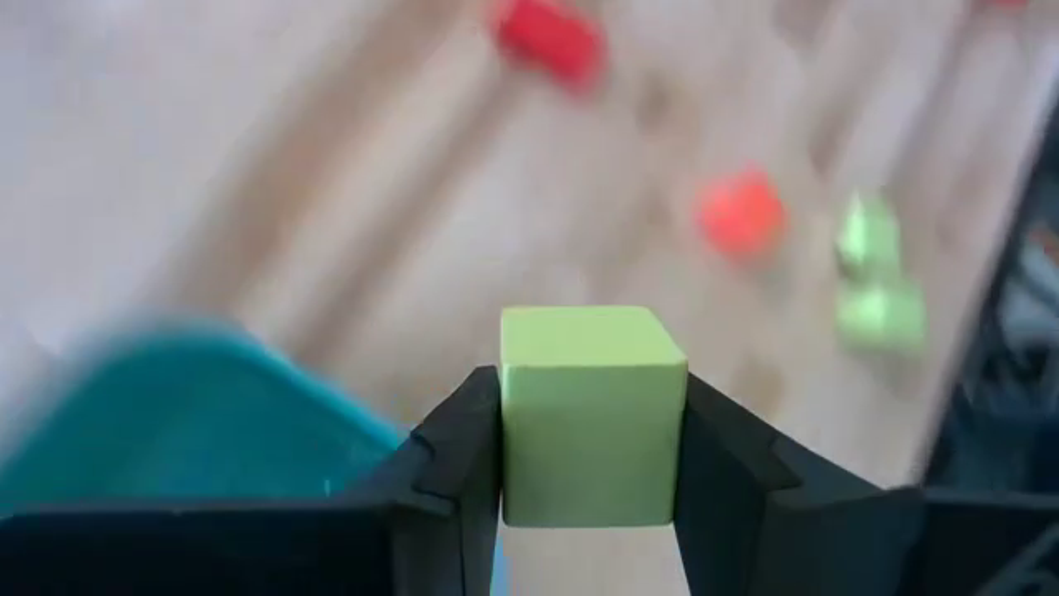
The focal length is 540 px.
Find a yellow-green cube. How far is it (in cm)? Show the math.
Position in the image: (591, 413)
Edges: (503, 417), (682, 417)
Size in pixels = 682 - 503 = 179 px
Real size ≈ 2.9 cm
Distance = focal length * real size / size in pixels = 540 * 2.9 / 179 = 8.7 cm
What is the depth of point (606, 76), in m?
0.302
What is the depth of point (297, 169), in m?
0.254
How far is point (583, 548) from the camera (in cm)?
26.2
